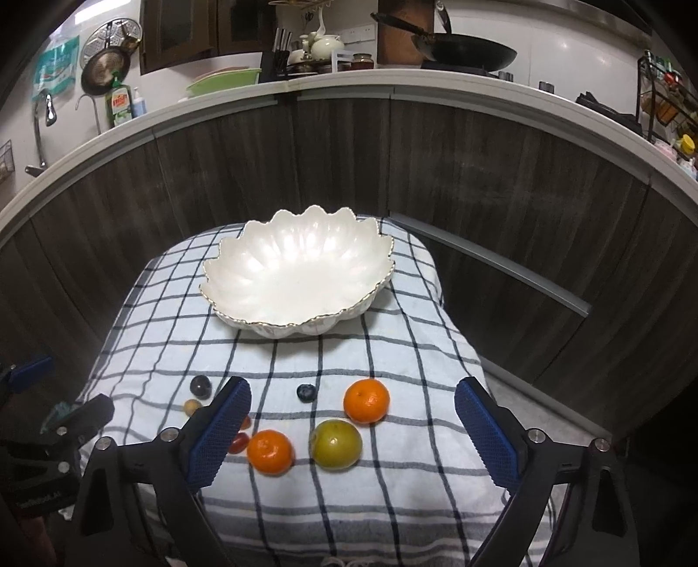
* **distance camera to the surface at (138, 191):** 47.5 cm
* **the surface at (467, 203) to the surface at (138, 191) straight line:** 80.7 cm
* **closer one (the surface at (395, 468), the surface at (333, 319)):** the surface at (395, 468)
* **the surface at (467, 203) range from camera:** 54.0 cm
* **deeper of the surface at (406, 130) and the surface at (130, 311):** the surface at (406, 130)
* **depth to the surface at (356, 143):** 63.5 cm
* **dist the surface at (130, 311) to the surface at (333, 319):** 40.0 cm
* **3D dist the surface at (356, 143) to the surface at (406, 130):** 16.1 cm
